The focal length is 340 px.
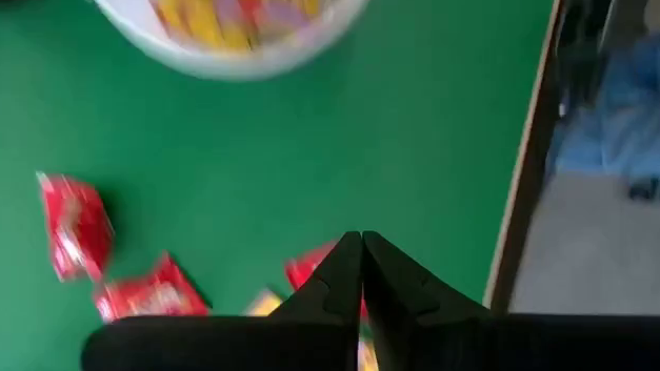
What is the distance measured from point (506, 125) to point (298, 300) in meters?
0.29

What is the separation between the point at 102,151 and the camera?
0.923ft

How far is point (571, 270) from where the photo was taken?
0.34 m

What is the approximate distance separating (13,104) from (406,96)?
1.039ft

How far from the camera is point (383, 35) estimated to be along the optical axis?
0.27 metres

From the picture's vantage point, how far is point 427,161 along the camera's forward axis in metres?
0.29

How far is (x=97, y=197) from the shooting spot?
0.28 metres

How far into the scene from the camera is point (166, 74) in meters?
0.27

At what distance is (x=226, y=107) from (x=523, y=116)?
250mm

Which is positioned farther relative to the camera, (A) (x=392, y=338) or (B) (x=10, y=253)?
(B) (x=10, y=253)

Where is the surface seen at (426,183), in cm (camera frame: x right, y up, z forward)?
(8.4, 0.2, 29.7)

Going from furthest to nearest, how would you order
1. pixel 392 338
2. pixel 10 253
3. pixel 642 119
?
pixel 10 253 → pixel 642 119 → pixel 392 338

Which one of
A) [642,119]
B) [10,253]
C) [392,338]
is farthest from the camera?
[10,253]

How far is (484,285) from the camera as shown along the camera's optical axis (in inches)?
12.45

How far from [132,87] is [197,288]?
0.18 m

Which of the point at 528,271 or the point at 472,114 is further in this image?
the point at 528,271

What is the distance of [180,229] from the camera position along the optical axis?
0.970 ft

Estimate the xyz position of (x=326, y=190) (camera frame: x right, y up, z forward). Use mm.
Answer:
(-3, -5, 294)

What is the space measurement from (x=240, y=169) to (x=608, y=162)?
306mm

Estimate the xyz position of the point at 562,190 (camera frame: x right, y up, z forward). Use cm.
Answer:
(21.1, -0.5, 30.5)

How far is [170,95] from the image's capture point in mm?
275

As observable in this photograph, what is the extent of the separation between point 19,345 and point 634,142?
1.825ft
